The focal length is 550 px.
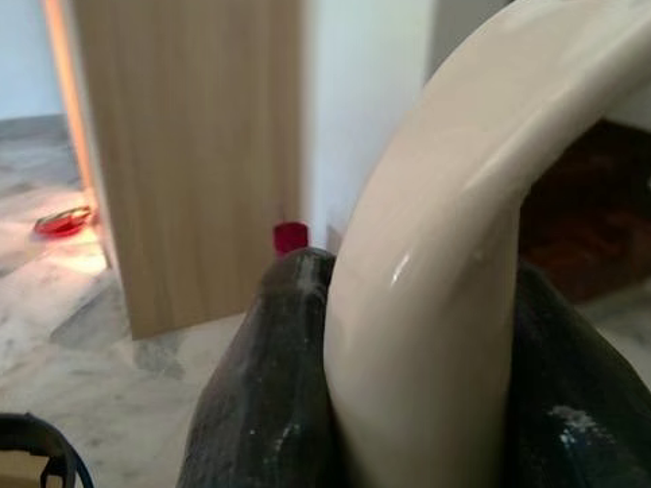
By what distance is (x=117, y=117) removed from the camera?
1038 millimetres

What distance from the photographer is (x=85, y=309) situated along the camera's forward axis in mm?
1346

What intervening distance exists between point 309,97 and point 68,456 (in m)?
0.804

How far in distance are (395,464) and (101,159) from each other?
1113 mm

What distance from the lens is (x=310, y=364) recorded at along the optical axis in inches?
2.42

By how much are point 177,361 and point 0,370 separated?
0.372 metres

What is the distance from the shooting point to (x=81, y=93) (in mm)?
1109

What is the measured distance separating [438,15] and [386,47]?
108 millimetres

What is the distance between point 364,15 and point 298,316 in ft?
3.128

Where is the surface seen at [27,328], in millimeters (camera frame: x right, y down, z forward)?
(-705, 200, 1274)

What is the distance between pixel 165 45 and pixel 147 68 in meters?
0.054

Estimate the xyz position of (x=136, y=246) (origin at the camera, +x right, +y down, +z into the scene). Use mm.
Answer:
(-404, 5, 1160)

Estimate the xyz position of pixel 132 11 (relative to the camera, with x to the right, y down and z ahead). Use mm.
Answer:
(-346, -417, 977)

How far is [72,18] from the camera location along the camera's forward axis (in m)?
0.956

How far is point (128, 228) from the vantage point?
3.723 feet

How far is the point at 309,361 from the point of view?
0.202ft

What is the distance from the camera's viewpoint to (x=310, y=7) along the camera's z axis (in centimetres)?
108.7

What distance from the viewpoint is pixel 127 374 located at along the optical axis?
1145 millimetres
